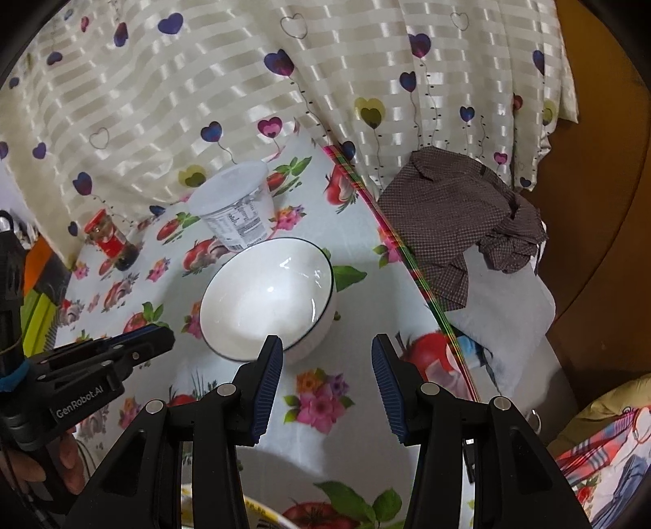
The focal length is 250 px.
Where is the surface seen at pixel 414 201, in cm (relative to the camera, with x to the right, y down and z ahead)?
(19.5, -16.2, 50.0)

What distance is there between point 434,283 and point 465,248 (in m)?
0.094

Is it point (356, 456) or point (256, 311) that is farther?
point (256, 311)

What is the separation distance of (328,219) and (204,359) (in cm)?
22.7

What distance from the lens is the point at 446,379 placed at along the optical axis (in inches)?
6.72

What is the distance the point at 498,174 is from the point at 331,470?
77.7 cm

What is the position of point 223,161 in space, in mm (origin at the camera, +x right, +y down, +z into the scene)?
(-226, -257, 483)

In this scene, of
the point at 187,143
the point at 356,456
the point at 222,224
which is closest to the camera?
the point at 356,456

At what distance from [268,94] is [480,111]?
0.516m

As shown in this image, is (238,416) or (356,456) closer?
(238,416)

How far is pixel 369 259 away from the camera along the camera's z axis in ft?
0.851

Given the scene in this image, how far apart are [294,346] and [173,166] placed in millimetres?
523

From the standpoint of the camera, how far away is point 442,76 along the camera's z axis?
396 mm

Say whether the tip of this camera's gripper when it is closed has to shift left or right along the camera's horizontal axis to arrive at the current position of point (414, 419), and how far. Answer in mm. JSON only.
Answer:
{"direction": "right", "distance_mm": 28}

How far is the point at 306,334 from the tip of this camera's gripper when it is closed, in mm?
33

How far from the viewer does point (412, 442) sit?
0.065 meters

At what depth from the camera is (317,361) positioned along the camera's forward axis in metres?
0.212

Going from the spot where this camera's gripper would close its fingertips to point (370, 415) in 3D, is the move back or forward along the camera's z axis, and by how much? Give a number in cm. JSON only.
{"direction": "forward", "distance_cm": 4.3}

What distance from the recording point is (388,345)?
0.105 m

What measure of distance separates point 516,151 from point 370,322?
661 millimetres

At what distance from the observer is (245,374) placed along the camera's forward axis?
0.088 m

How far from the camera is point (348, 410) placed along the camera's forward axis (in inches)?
7.03

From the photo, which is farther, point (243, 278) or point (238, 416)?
point (243, 278)

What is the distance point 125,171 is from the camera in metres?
0.399

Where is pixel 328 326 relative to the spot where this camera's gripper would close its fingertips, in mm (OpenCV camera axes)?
(1, 0, 51)

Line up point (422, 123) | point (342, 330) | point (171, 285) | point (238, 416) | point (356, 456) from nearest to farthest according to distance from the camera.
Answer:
point (238, 416), point (356, 456), point (342, 330), point (171, 285), point (422, 123)

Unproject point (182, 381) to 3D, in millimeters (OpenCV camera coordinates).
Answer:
(-157, 115, 228)
